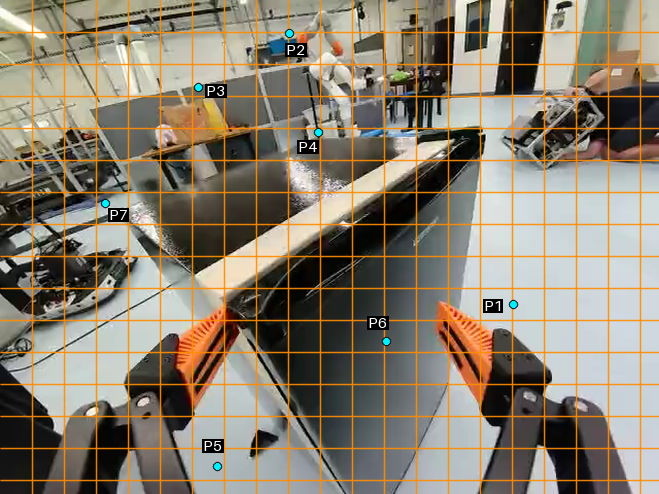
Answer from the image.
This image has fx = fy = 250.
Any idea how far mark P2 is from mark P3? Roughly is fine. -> 18 ft.
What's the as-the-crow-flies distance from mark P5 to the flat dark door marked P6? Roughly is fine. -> 3 ft.
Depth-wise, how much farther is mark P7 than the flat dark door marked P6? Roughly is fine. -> 11 ft.
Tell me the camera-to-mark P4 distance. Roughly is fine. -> 8 ft.
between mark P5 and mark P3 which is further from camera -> Mark P3.
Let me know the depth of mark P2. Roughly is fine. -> 20 ft.
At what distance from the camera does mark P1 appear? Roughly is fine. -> 3 ft.
